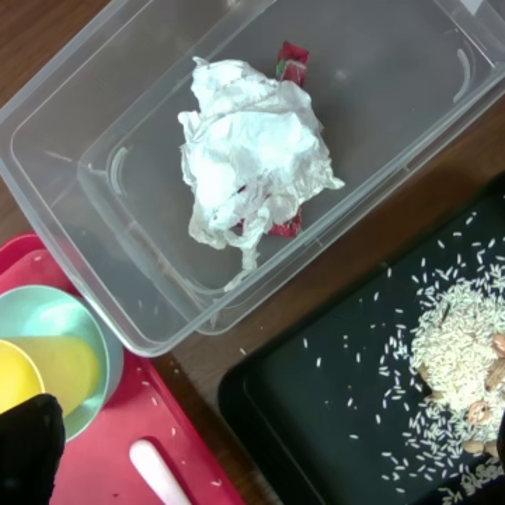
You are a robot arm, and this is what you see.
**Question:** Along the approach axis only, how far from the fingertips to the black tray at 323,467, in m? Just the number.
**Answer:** 0.174

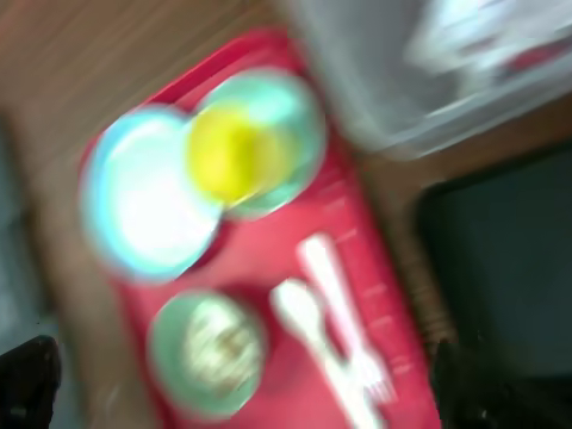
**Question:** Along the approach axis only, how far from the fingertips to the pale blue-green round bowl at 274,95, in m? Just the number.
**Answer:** 0.281

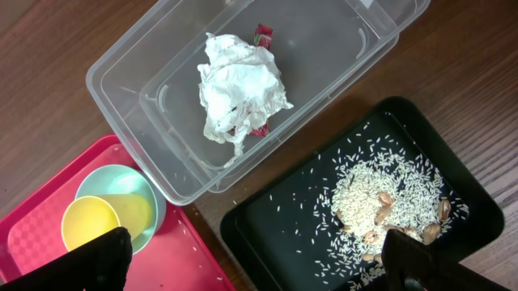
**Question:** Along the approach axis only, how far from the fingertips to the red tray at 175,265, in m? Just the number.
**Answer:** 0.190

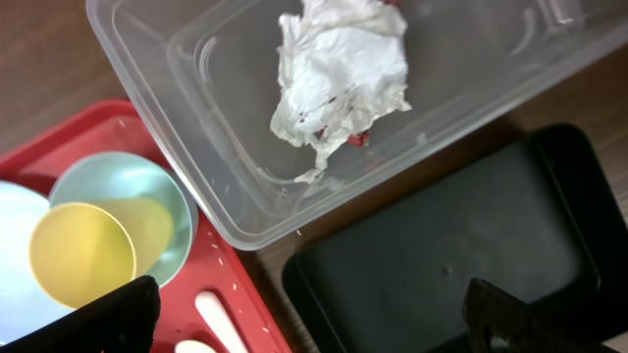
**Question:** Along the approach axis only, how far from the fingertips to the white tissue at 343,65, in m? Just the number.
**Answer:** 0.179

